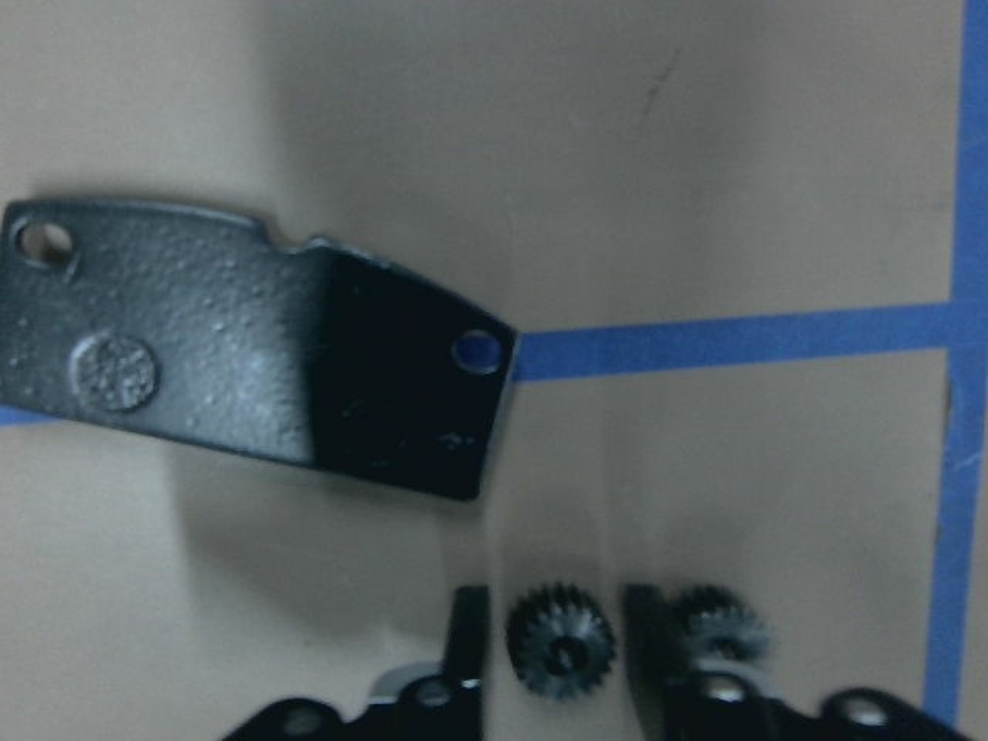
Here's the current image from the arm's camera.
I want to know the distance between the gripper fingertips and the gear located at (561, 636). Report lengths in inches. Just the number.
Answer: 0.3
